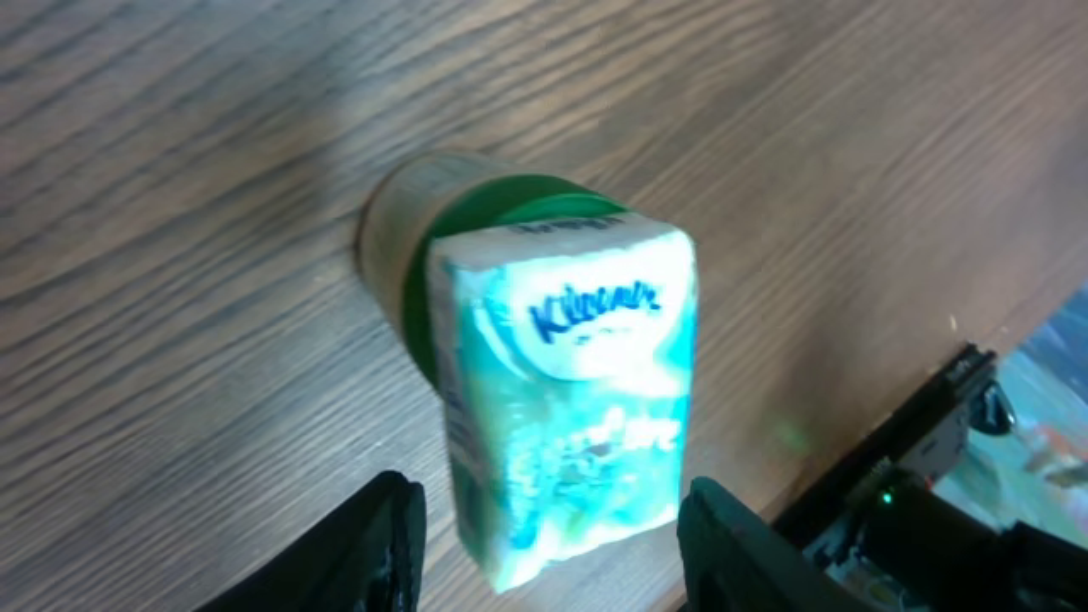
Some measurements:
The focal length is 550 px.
the blue-and-white tissue pack width (real) - 5 centimetres
camera range to the blue-and-white tissue pack - 10 centimetres
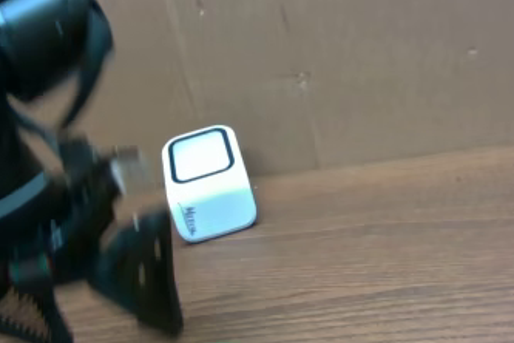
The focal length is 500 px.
the small white box seen at column 209, row 186 width (real) - 9 centimetres
camera range to the small white box seen at column 209, row 186 - 53 centimetres
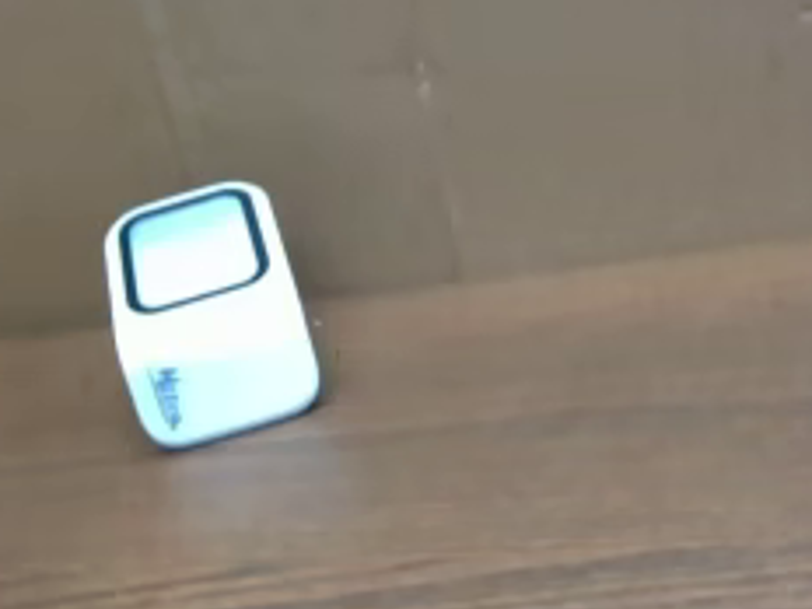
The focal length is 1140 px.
camera range to the small white box - 53 centimetres
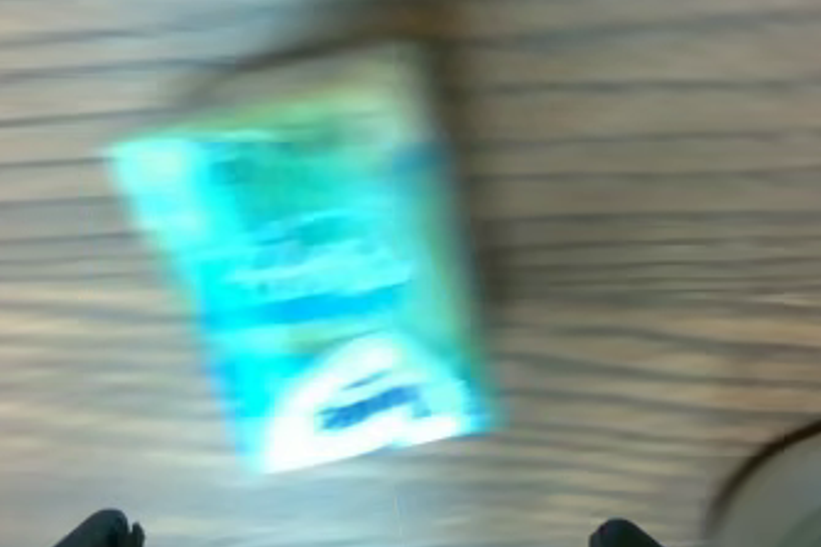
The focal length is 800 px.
camera range to the teal packet - 13 centimetres
